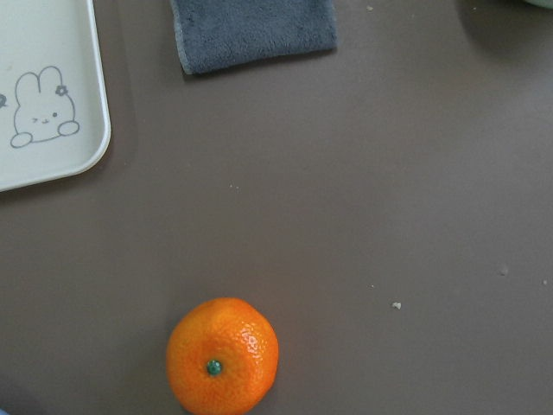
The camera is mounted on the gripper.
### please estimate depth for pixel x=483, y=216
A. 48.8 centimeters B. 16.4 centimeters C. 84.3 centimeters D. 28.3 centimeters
D.

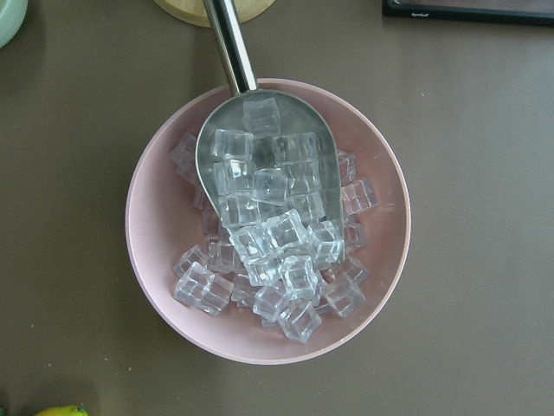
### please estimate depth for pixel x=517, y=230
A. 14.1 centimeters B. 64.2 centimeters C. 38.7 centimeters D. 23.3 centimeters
C.

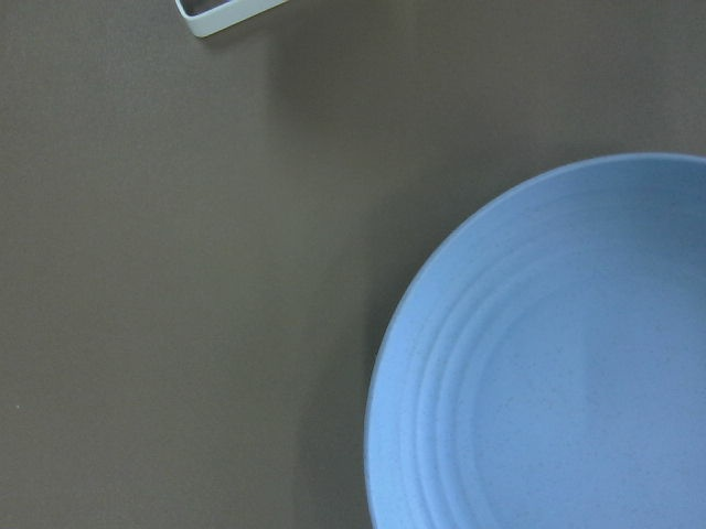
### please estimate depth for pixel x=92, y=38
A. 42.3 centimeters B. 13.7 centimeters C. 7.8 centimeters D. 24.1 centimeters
D.

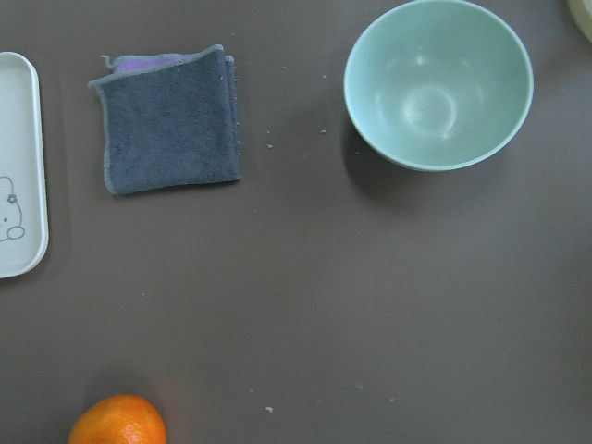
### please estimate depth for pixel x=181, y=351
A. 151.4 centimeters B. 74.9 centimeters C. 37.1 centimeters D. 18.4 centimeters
C.

